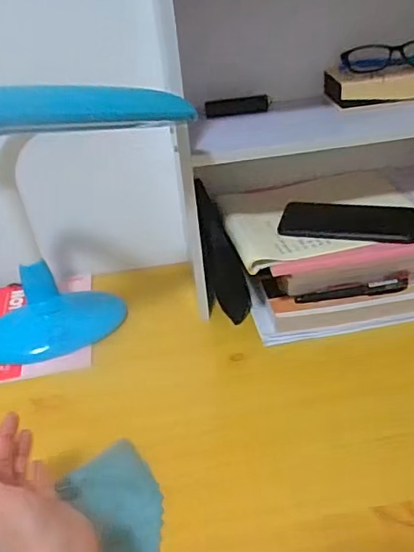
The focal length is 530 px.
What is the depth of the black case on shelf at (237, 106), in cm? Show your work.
Endpoints: (203, 110), (270, 102)
Actual size ≈ 8.4 cm
Size in the image = √((270 − 203)² + (110 − 102)²) = 67 px
Distance = focal length × actual size / size in the image = 530 × 8.4 / 67 = 66.4 cm
